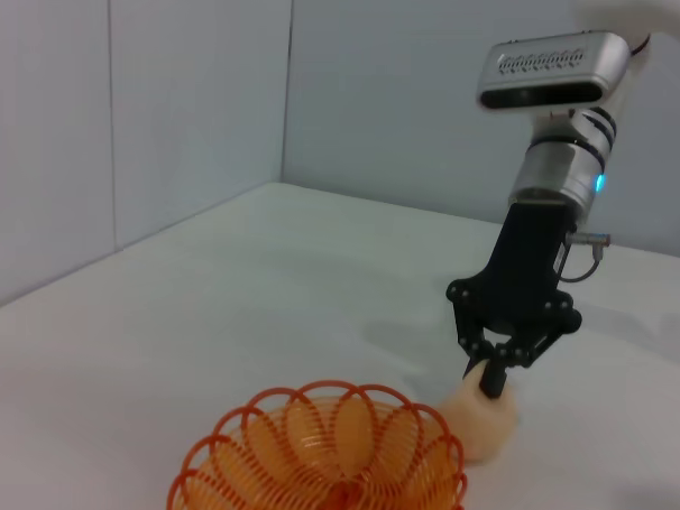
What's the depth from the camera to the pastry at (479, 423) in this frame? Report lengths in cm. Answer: 40.2 centimeters.
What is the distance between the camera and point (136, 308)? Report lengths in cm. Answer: 55.2 centimeters.
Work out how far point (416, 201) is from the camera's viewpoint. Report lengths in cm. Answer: 89.2 centimeters.
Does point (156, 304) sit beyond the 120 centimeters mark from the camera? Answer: No.
